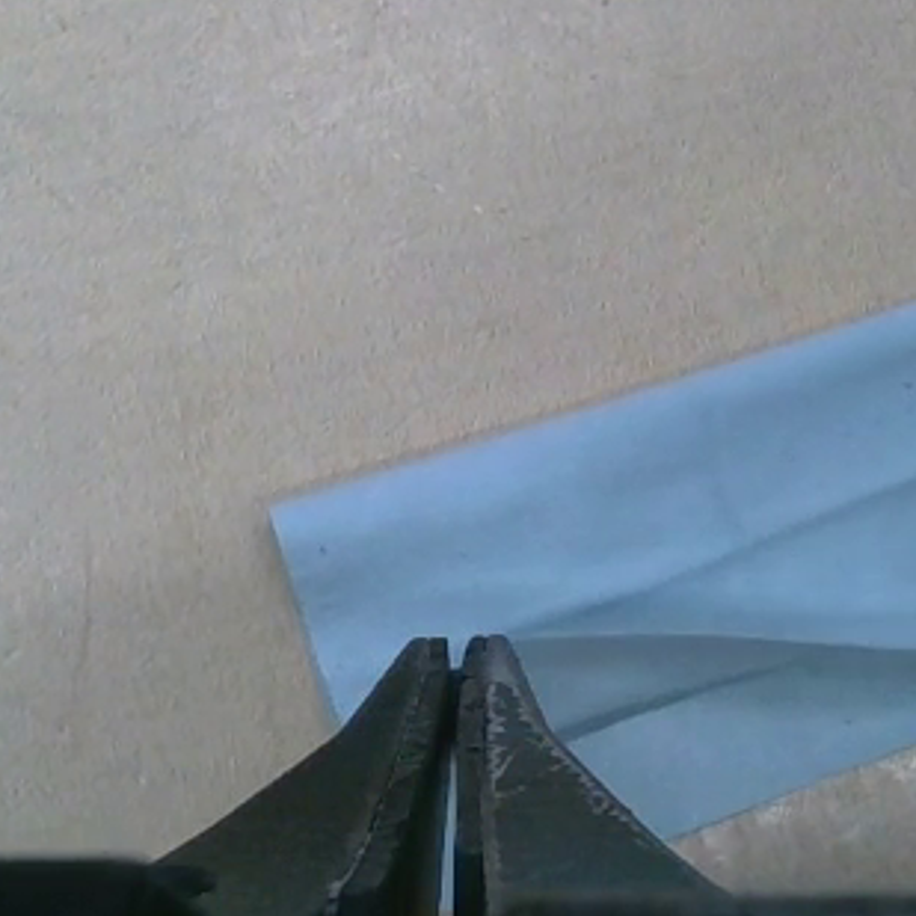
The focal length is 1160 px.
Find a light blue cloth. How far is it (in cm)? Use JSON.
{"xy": [781, 564], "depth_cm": 18.3}
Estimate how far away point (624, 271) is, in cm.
18.3
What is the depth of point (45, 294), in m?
0.17
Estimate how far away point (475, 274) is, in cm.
17.9
